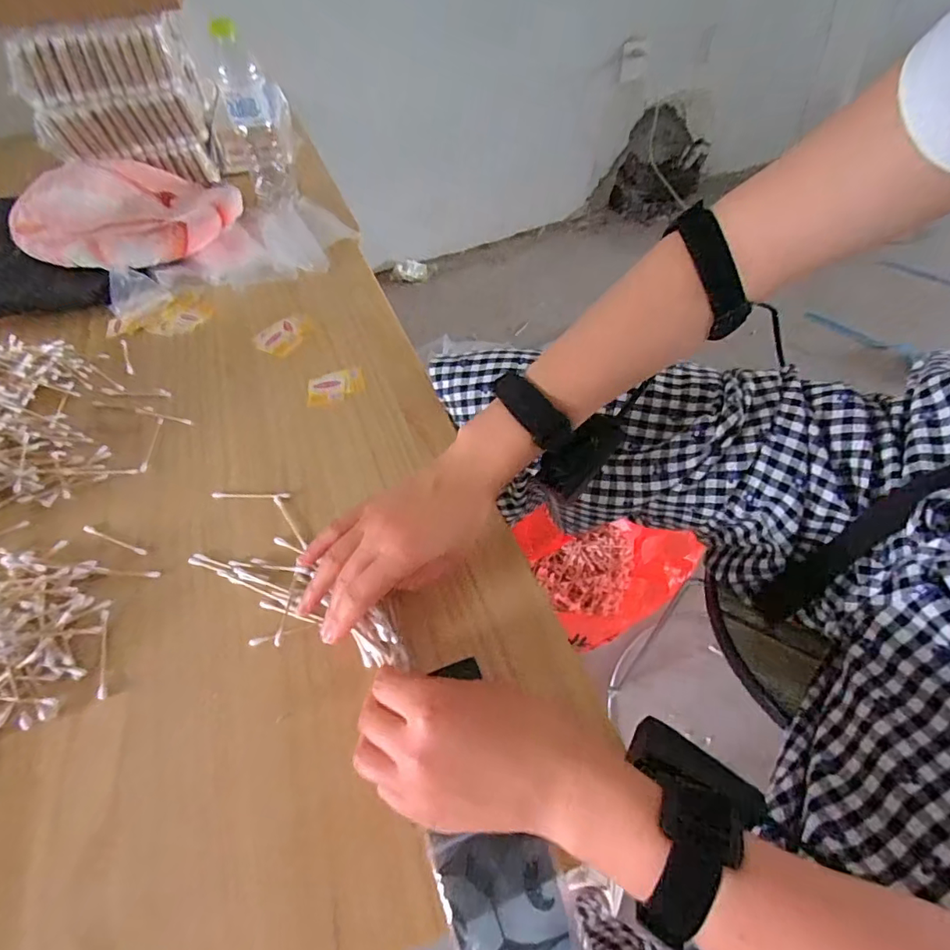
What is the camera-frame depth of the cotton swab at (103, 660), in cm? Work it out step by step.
Edge pixels: (107, 610), (101, 700)
True span across the line of sight ≈ 6.6 cm
Span in the image = √((107 - 101)² + (700 - 610)²) = 90 px
Focal length ≈ 510 px
Distance from the camera = focal length × true span / span in the image = 510 × 6.6 / 90 = 37.4 cm
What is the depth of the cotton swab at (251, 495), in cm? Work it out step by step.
Edge pixels: (211, 496), (292, 496)
True span across the line of sight ≈ 7.3 cm
Span in the image = 292 - 211 = 81 px
Distance from the camera = focal length × true span / span in the image = 510 × 7.3 / 81 = 46.0 cm
